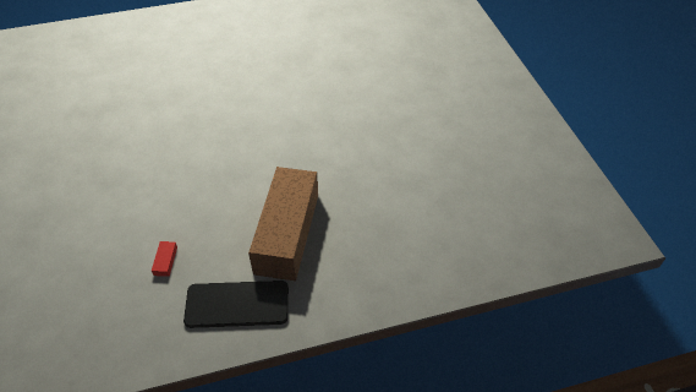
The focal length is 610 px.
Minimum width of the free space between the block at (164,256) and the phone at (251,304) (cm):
4.2
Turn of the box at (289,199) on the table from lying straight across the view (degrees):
80
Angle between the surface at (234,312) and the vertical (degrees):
90
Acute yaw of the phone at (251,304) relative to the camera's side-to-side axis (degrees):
3
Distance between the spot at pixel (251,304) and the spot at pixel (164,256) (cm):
16.8
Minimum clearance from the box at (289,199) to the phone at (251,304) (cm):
0.6
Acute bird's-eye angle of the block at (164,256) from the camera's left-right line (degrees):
87
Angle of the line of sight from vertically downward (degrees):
41
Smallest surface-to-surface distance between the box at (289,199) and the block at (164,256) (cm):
13.2
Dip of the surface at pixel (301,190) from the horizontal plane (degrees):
0
